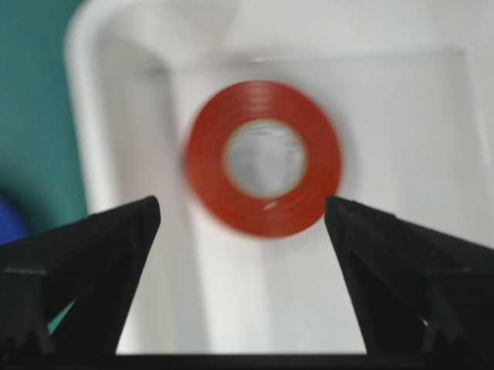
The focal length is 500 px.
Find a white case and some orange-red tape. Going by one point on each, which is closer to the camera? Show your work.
White case: pixel (416, 116), depth ≈ 25.9 cm
Orange-red tape: pixel (263, 220), depth ≈ 22.7 cm
Depths: 22.7 < 25.9
Closer: orange-red tape
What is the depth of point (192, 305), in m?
0.23
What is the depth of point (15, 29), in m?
0.23
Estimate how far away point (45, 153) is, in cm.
22.8
